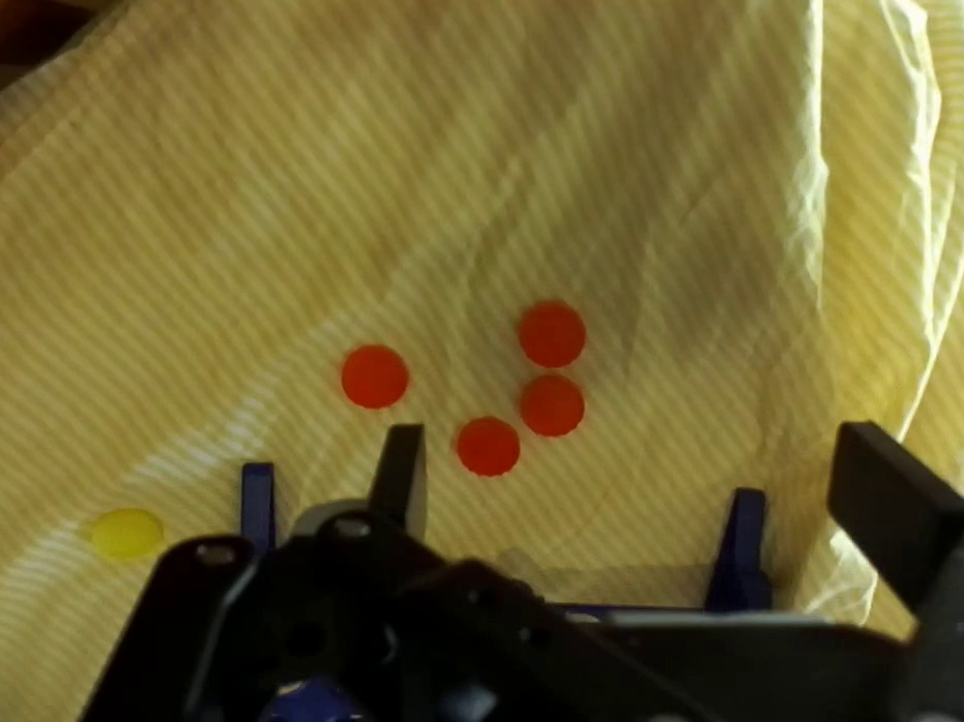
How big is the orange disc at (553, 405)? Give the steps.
True size: about 3.3 cm
Endpoints: (519, 405), (584, 405)
Size in pixels = 584 - 519 = 65 px
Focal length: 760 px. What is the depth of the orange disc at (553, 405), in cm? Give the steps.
Depth = focal length * true size / size in pixels = 760 * 3.3 / 65 = 38.6 cm
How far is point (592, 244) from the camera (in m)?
0.349
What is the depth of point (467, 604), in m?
0.090
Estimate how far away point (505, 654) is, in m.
0.082
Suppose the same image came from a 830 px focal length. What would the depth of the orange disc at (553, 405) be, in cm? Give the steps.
Depth = focal length * true size / size in pixels = 830 * 3.3 / 65 = 42.1 cm
